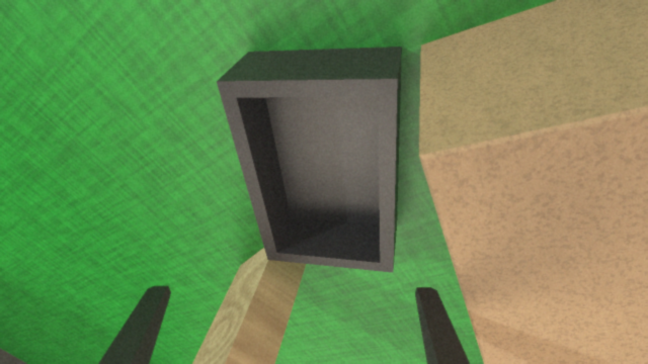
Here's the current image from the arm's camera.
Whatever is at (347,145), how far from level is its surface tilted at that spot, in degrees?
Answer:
0
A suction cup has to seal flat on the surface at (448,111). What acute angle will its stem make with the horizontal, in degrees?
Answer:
0
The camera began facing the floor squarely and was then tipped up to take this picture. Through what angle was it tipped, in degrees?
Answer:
40
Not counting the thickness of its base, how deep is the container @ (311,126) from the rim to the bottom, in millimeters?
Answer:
26
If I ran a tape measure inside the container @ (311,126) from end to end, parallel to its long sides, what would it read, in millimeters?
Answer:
85
